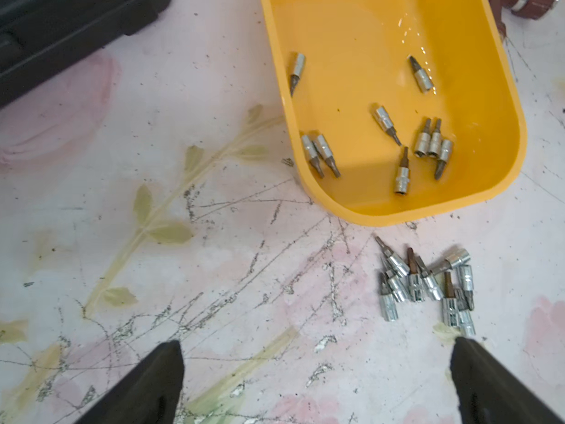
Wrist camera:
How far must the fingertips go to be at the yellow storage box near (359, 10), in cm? The gap is 26.9 cm.
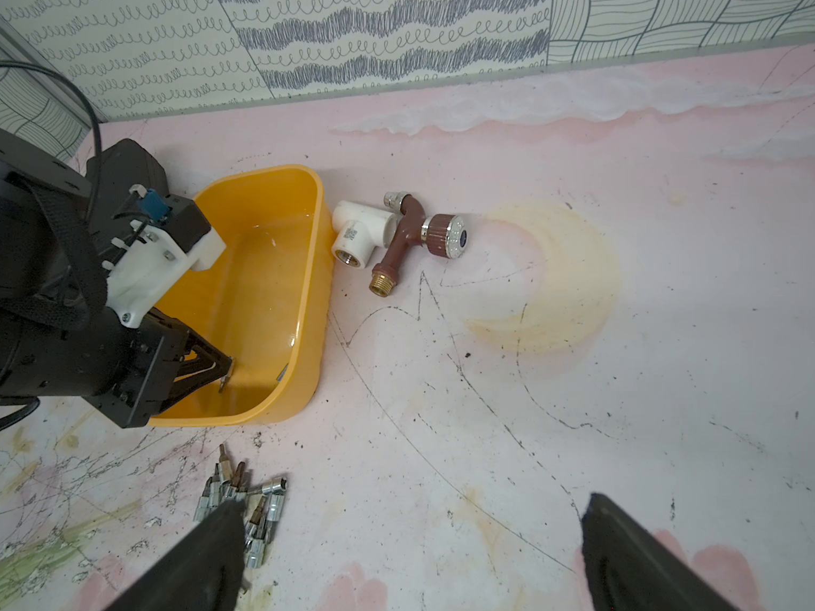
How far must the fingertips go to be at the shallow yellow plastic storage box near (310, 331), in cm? The gap is 22.6 cm.
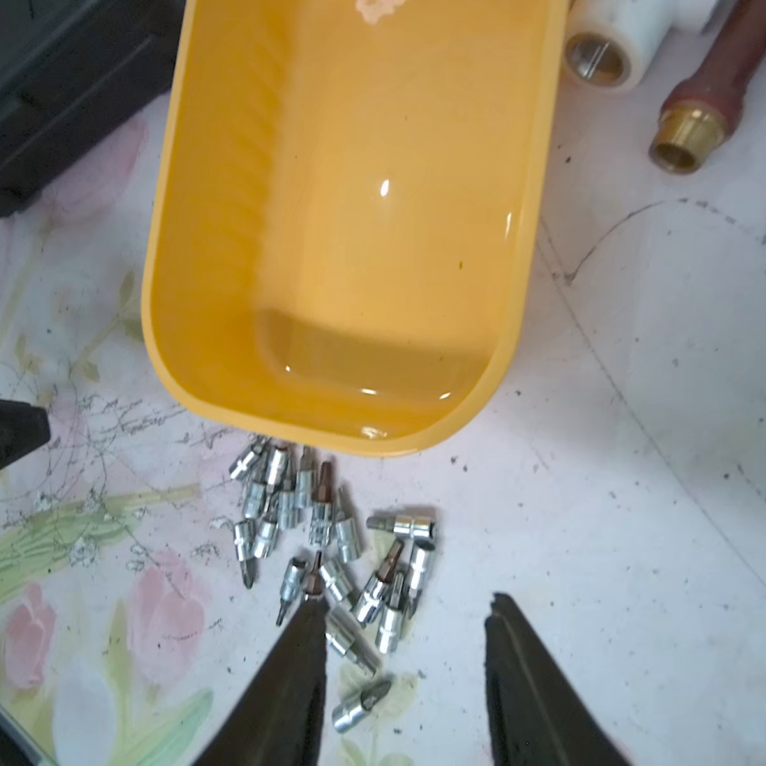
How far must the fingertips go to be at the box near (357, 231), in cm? The gap is 18.0 cm.
